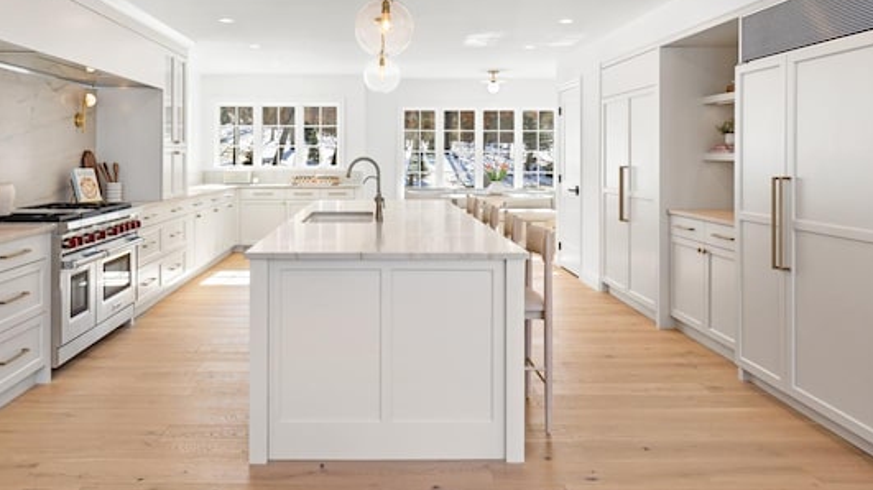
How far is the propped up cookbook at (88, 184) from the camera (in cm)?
477.7
